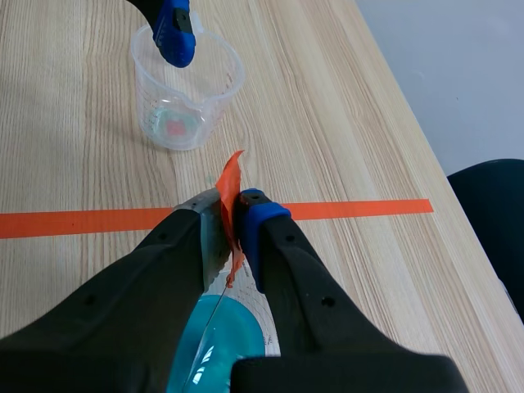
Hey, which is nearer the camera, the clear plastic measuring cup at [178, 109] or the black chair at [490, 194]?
the clear plastic measuring cup
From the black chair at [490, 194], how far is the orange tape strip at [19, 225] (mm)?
~574 millimeters
